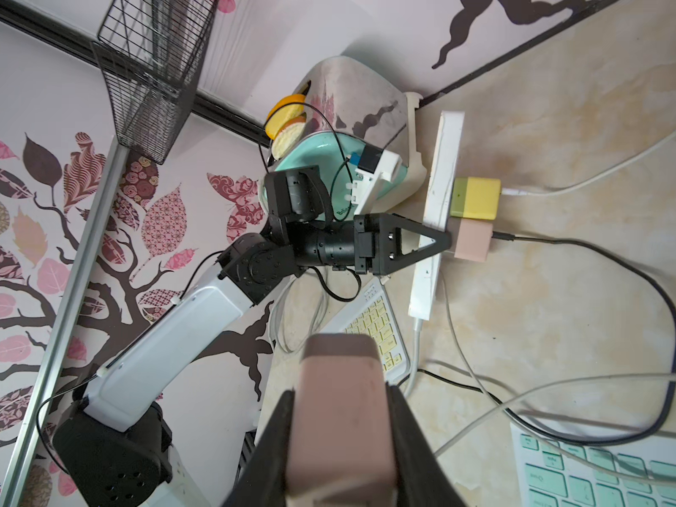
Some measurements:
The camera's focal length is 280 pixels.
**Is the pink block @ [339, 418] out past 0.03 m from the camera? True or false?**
true

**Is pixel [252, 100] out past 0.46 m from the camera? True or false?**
true

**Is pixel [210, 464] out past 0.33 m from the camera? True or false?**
true

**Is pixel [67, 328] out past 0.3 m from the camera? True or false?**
true

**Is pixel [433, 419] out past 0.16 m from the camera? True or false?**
true

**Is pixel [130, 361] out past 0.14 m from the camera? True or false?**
true

